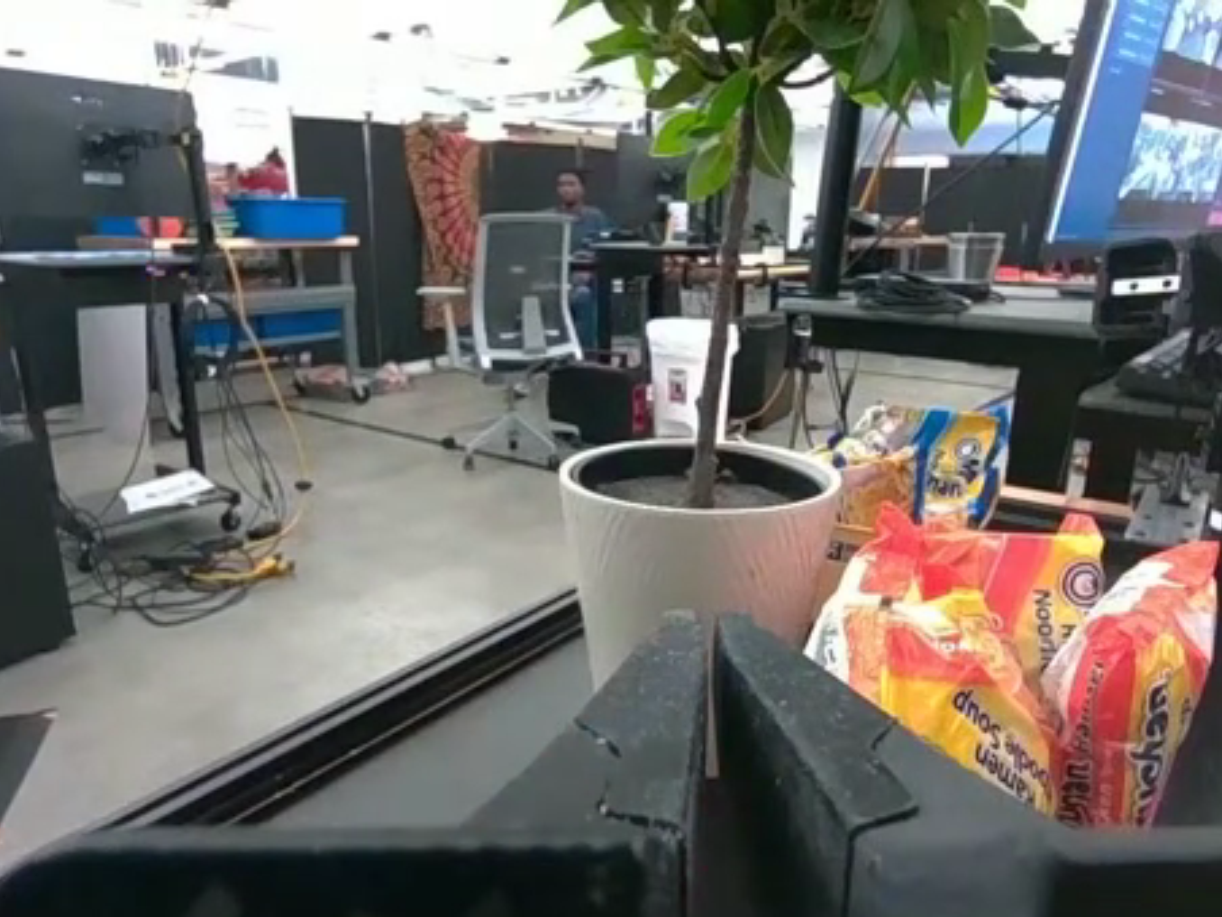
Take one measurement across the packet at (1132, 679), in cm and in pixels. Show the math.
Real span ≈ 4.9 cm
Edge pixels: (1059, 652), (1196, 703)
Span in the image = √((1196 − 1059)² + (703 − 652)²) = 146 px
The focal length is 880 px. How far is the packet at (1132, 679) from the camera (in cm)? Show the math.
Depth = focal length × real span ÷ span in the image = 880 × 4.9 ÷ 146 = 29.5 cm
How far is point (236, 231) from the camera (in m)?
4.522
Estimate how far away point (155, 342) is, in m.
3.243
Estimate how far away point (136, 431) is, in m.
3.660
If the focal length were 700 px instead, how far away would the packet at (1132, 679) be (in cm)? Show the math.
Depth = focal length × real span ÷ span in the image = 700 × 4.9 ÷ 146 = 23.5 cm
